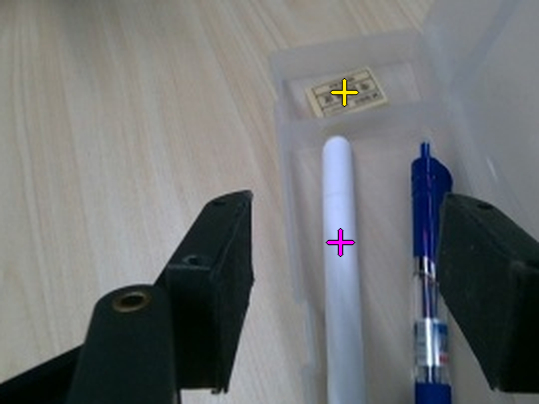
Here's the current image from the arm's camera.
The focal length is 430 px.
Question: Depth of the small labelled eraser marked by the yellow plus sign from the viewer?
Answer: It's roughly 20.9 centimetres from the lens.

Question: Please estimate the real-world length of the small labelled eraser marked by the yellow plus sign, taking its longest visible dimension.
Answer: 3.4 centimetres end to end.

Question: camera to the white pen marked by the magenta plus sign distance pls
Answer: The camera is 16.6 centimetres from the white pen marked by the magenta plus sign.

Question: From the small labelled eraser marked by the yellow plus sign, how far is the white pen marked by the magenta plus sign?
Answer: Roughly 8.0 centimetres in a straight line.

